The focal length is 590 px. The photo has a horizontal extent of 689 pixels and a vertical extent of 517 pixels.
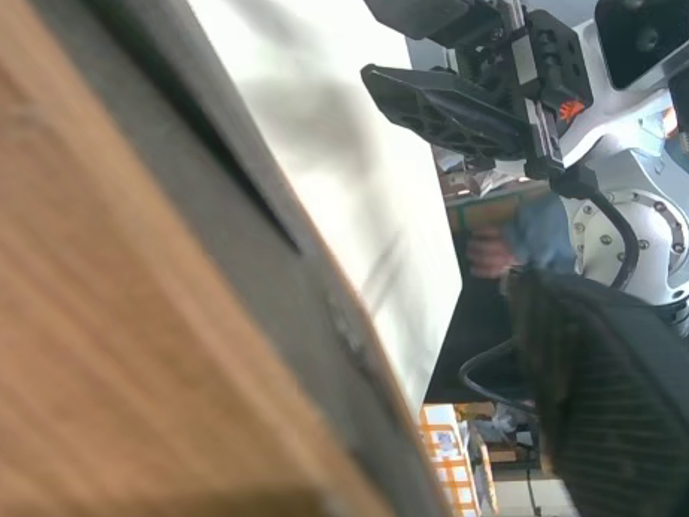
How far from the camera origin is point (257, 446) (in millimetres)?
65

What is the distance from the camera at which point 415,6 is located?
0.783ft

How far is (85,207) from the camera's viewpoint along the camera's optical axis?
0.058 metres

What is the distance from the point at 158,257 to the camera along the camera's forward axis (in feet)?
0.204

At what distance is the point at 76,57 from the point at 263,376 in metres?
0.041

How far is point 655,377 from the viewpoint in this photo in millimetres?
68

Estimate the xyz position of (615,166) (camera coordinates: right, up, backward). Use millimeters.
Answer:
(134, 47, -301)

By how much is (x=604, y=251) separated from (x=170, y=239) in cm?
28.8

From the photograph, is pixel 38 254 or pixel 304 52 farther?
pixel 304 52

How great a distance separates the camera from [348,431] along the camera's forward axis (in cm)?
8.1

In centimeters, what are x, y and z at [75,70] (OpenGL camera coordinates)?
(-2.9, 2.0, -6.0)

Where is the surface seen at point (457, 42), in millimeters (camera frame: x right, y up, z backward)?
(49, 96, -259)

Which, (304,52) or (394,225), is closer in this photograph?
(304,52)

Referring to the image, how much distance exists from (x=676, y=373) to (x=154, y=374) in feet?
0.191

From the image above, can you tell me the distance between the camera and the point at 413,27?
0.251 metres

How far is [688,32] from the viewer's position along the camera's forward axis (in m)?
0.194

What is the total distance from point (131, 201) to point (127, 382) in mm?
20

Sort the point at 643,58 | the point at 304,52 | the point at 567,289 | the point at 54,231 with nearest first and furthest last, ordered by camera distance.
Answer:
the point at 54,231 < the point at 567,289 < the point at 643,58 < the point at 304,52

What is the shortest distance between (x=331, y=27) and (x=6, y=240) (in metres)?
0.362

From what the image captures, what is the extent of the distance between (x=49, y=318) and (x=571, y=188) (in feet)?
0.822

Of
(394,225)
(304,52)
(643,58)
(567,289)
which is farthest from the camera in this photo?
(394,225)

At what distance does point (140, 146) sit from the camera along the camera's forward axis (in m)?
0.066
